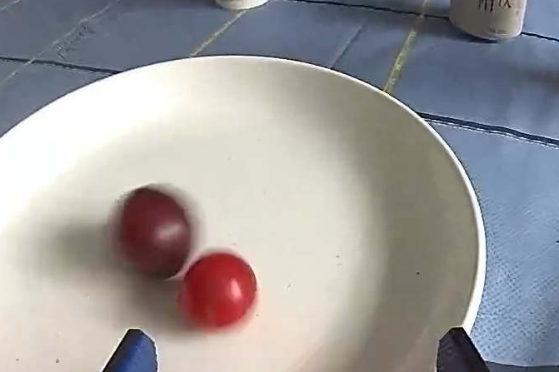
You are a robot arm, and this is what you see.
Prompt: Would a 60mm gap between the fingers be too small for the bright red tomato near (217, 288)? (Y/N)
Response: N

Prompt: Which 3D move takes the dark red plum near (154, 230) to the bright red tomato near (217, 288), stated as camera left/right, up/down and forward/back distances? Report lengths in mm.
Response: Right 26mm, down 21mm, back 9mm

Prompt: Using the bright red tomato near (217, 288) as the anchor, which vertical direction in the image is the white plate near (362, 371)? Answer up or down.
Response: Down

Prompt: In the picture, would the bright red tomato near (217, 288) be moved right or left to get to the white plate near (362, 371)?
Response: Right

